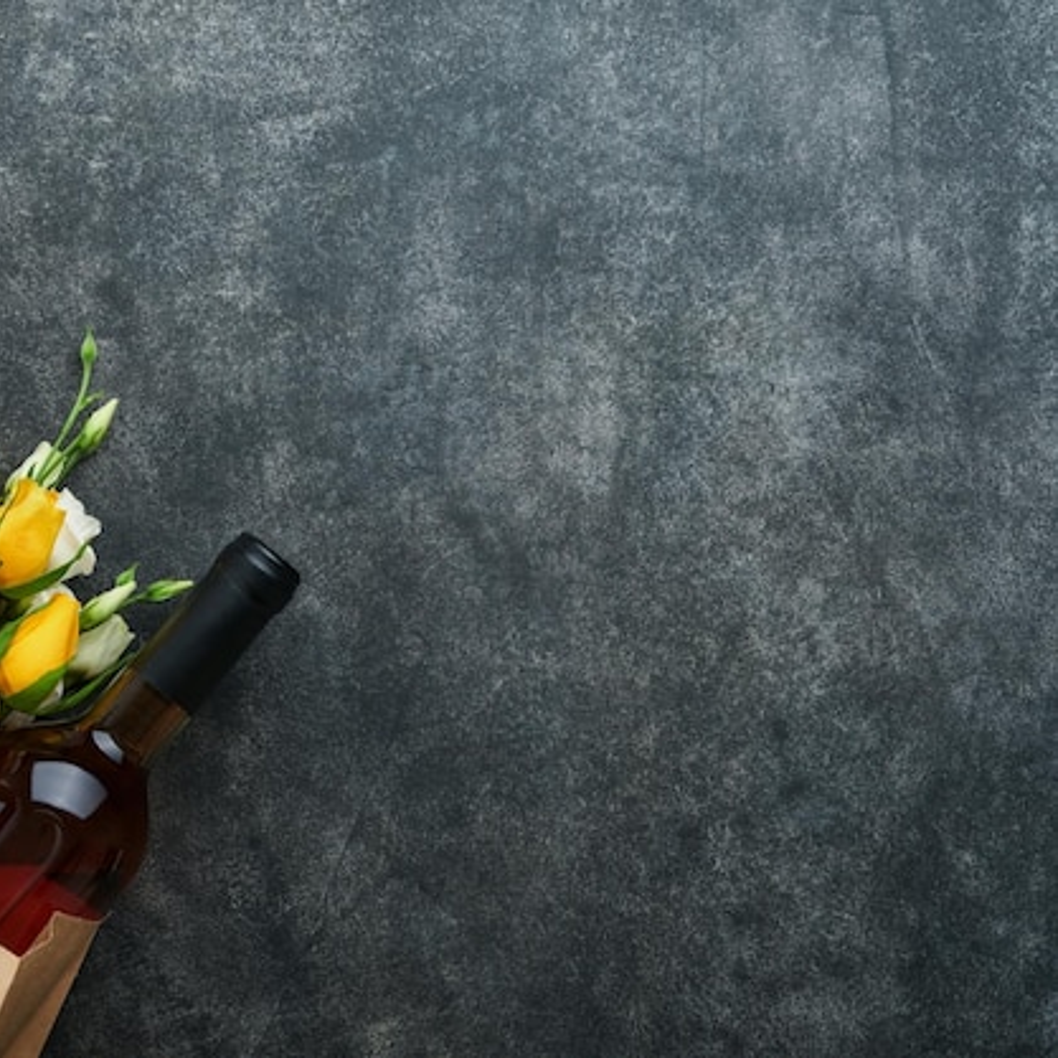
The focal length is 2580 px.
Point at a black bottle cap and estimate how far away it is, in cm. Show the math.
Pixel: (216, 620)
Opposite edges: (161, 691), (275, 554)
Apparent size = √((275 − 161)² + (691 − 554)²) = 178 px
Actual size ≈ 6.1 cm
Distance from the camera = focal length × actual size ÷ apparent size = 2580 × 6.1 ÷ 178 = 88.4 cm
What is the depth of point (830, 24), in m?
1.106
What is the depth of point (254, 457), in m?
1.081
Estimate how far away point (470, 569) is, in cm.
108.8
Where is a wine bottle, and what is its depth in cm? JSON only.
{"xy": [90, 772], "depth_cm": 91.5}
